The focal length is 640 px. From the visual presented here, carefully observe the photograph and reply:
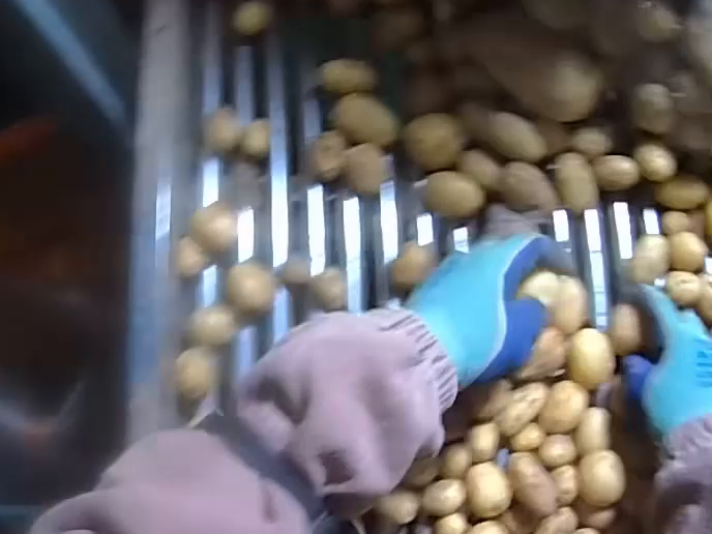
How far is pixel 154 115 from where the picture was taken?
51.6cm

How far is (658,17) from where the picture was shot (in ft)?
1.398

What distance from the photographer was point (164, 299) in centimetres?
48.5

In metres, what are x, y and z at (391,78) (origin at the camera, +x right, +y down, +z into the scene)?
(0.038, -0.170, 0.560)

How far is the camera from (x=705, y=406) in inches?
15.35

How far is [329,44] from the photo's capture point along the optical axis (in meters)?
0.592

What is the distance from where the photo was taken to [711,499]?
31.4 cm

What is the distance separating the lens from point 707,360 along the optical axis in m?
0.411

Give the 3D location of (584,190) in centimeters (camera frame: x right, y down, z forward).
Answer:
(19.9, -7.0, 52.4)

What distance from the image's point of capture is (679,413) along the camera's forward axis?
391 millimetres

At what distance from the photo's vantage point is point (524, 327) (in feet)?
1.260

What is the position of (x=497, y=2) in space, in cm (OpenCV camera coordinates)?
(13.3, -22.9, 51.3)
